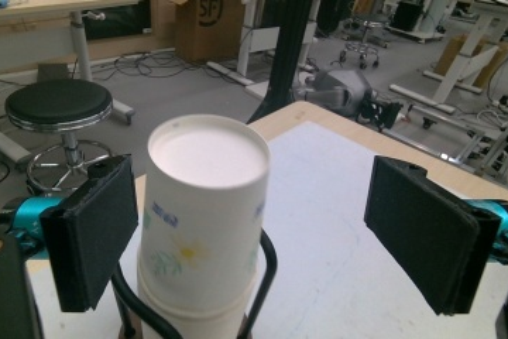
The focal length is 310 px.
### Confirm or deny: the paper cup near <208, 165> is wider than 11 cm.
Nope

